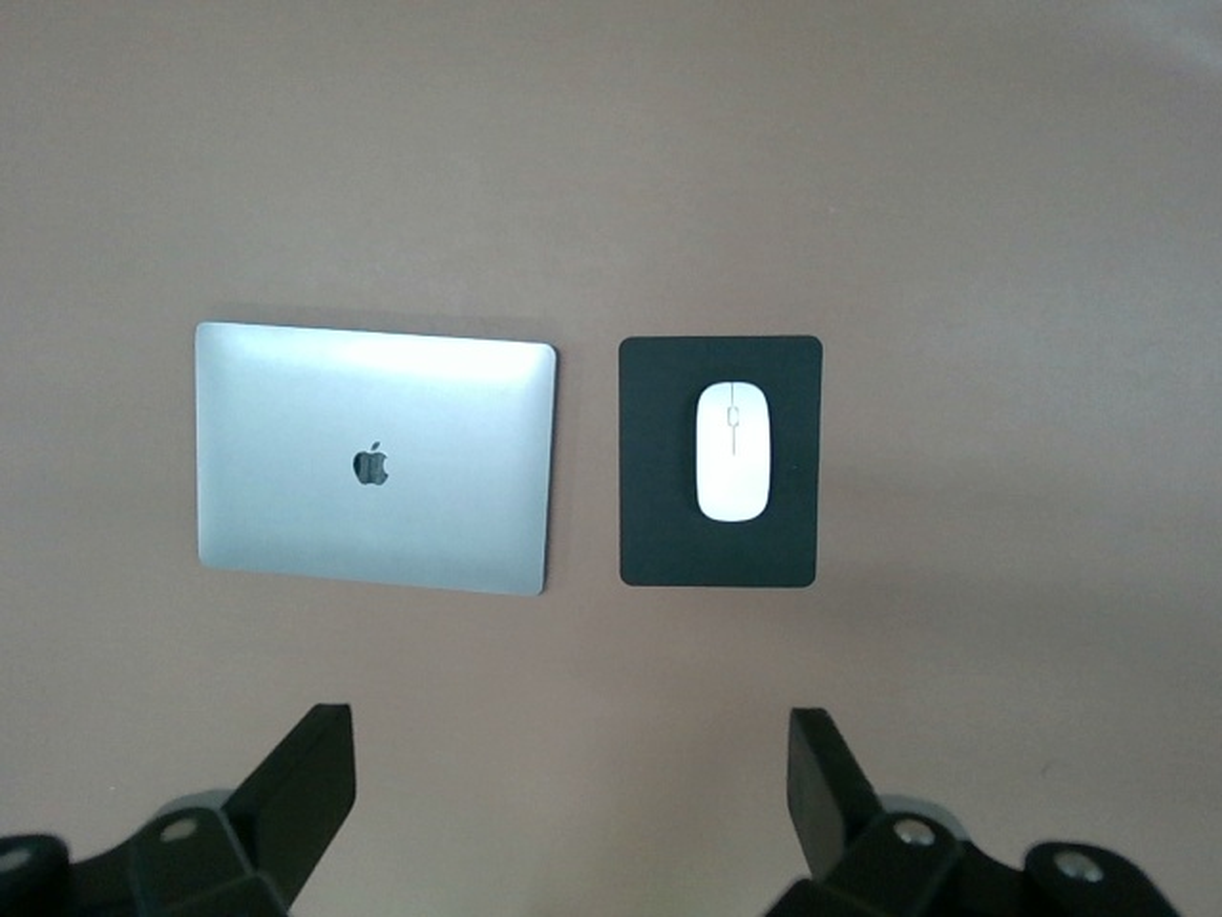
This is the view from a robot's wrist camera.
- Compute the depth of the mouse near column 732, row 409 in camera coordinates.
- Around 57.9 centimetres
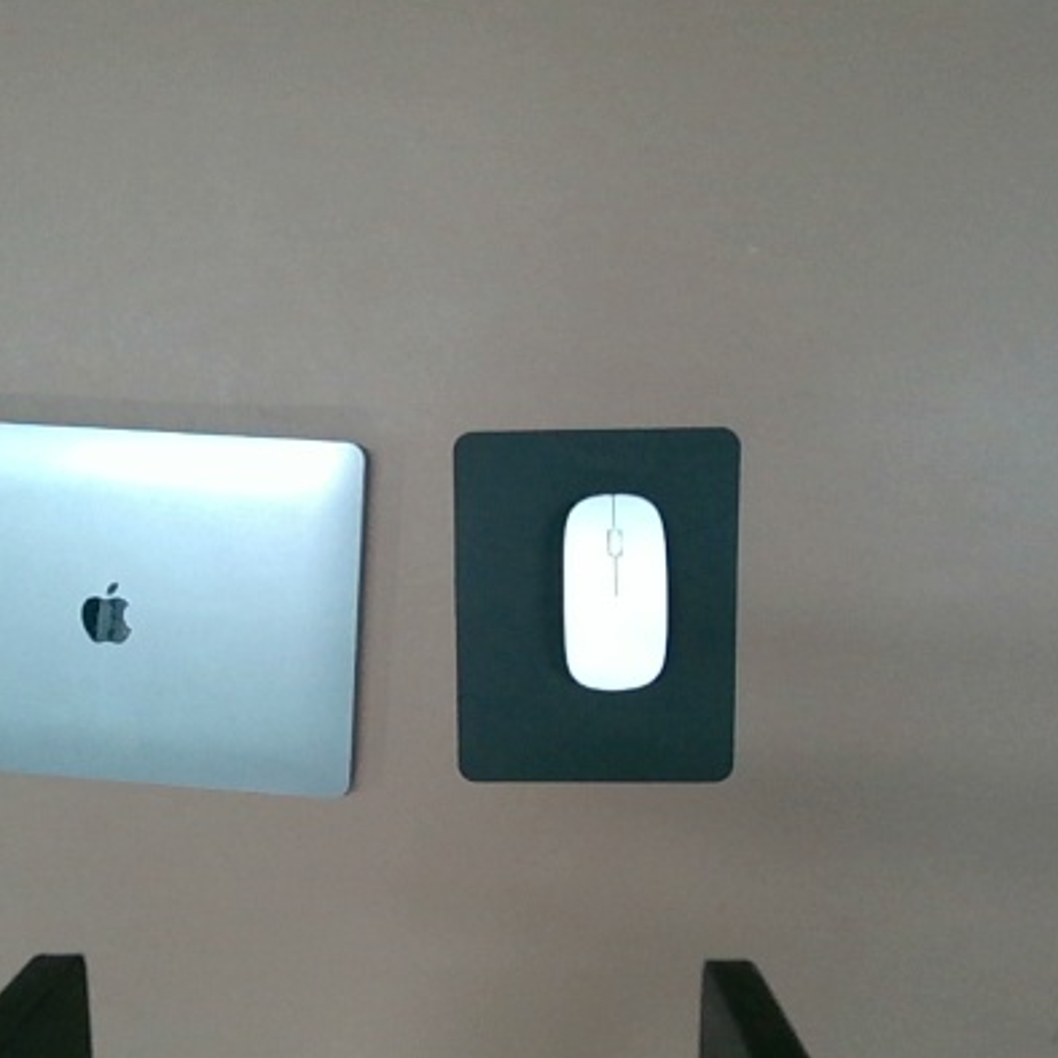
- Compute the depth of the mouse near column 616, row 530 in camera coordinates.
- Around 57.9 centimetres
